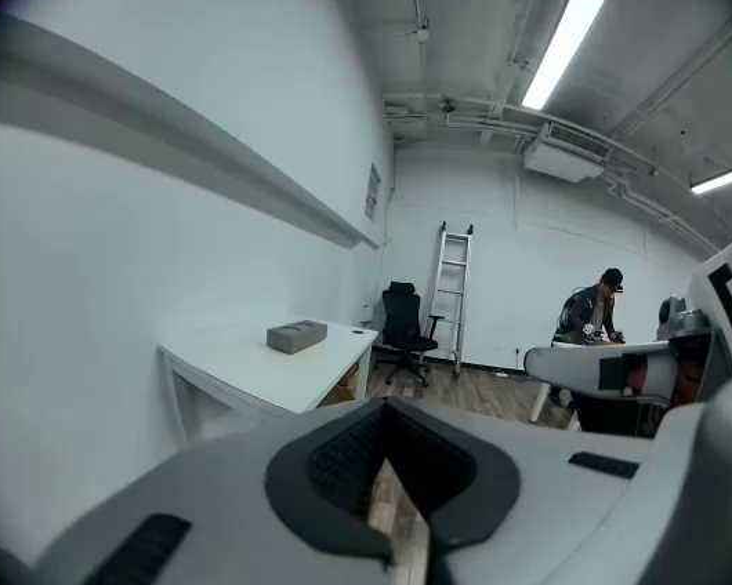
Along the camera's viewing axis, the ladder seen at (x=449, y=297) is 108.4 in out.
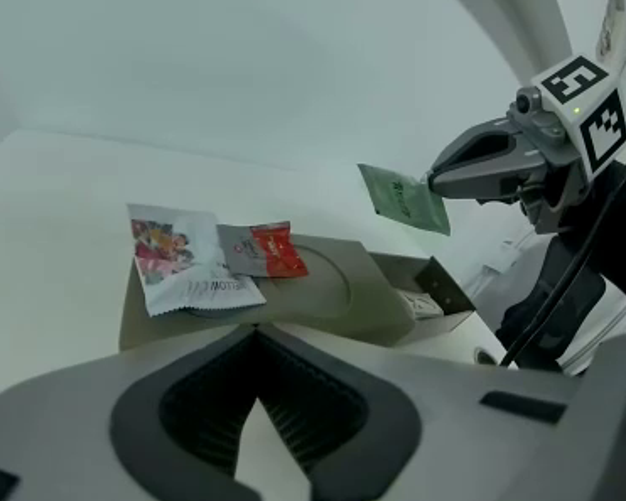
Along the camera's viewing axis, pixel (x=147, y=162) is 13.3 in out.
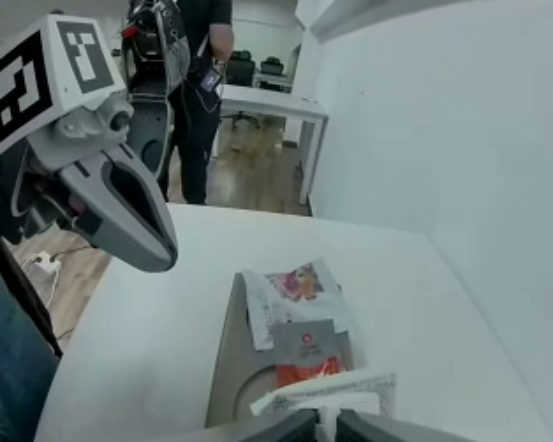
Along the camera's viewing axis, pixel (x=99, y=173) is 7.4 in out.
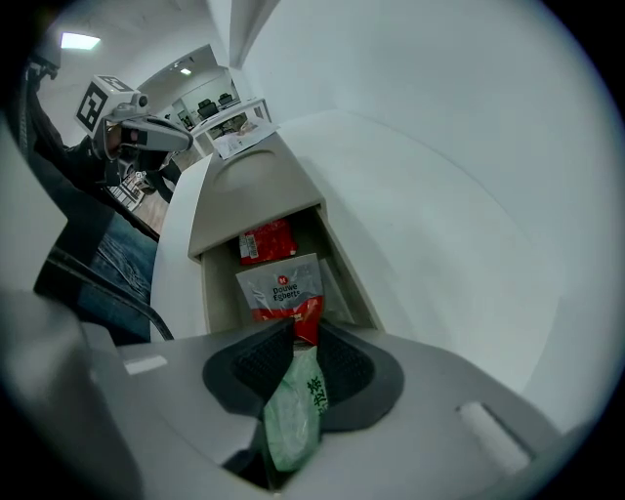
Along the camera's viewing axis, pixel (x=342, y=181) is 8.0 in out.
